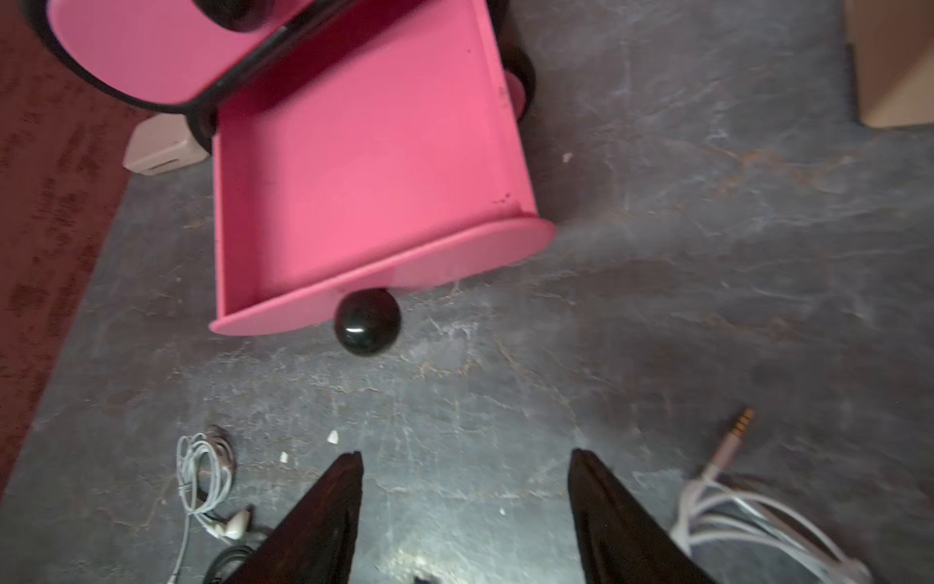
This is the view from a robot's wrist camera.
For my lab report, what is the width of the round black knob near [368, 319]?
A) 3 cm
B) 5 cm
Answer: A)
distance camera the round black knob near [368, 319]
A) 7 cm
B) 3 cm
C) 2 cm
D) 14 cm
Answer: D)
